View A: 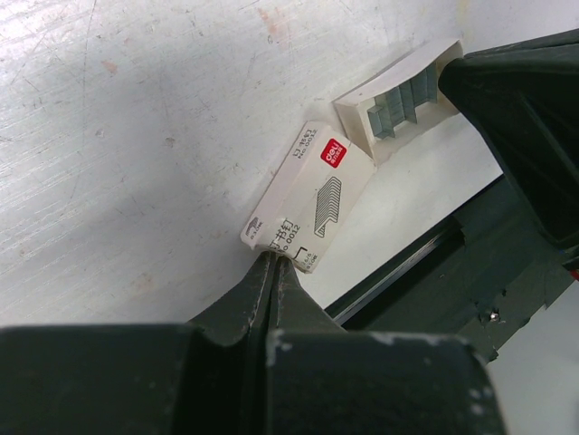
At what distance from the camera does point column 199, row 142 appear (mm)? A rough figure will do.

122 millimeters.

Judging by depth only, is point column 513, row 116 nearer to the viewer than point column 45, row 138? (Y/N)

N.

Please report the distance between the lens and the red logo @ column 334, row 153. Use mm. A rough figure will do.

129 millimeters.

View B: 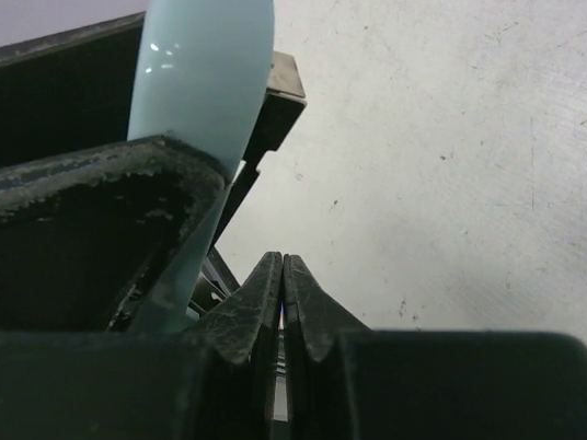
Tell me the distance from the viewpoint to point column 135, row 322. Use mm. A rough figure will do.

78 millimeters.

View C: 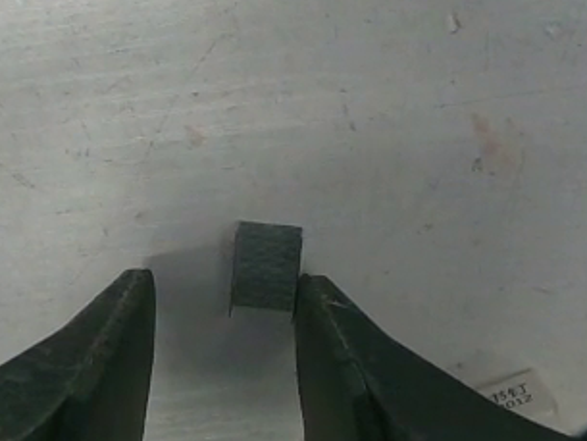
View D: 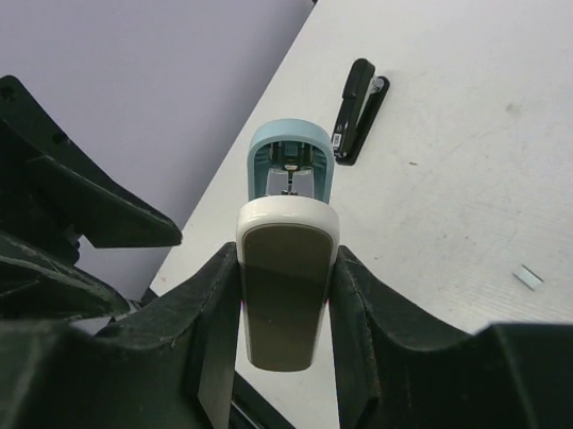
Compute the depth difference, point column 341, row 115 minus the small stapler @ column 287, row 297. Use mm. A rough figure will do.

451 millimeters.

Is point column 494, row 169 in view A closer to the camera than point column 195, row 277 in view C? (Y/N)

N.

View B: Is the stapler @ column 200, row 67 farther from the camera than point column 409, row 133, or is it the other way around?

Point column 409, row 133.

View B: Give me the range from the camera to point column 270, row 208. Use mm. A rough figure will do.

408 millimeters.

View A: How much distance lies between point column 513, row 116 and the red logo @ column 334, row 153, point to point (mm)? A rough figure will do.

63 millimeters.

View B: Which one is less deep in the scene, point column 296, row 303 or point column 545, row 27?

Point column 296, row 303.

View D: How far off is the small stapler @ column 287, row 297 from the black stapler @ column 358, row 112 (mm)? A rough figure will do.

494 millimeters.

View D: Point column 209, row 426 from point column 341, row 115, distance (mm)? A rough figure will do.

538 millimeters.

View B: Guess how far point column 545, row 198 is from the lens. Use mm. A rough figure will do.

216 millimeters.

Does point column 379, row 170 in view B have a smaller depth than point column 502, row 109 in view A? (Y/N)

N.

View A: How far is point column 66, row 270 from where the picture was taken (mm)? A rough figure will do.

115 millimeters.

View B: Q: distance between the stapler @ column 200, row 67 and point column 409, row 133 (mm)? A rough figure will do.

250 millimeters.

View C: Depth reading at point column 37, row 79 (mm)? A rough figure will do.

137 millimeters.

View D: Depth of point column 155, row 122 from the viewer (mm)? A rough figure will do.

768 millimeters.

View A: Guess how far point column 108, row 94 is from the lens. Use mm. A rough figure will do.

104 millimeters.

